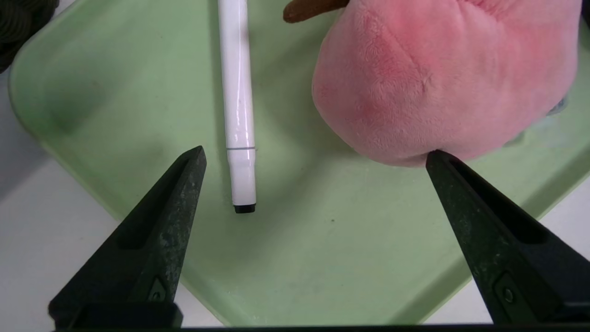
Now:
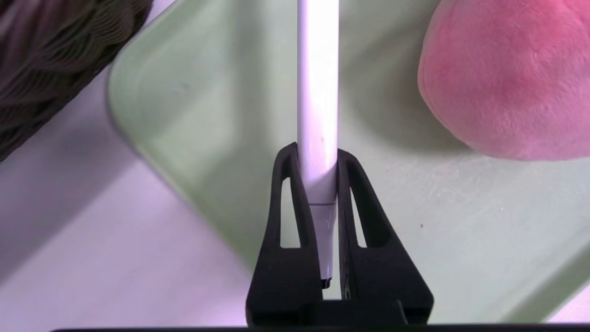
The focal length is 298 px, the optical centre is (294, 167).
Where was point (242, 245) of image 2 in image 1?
hidden
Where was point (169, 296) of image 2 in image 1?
hidden
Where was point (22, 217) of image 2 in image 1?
out of view
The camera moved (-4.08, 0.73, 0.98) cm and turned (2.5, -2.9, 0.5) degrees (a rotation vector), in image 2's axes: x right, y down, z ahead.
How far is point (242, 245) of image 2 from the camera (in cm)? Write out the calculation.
Same point in image 1: hidden, so can't triangulate
Depth by eye ≈ 17.3 cm
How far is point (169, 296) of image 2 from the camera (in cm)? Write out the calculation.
Same point in image 1: hidden, so can't triangulate
Depth by eye ≈ 17.4 cm
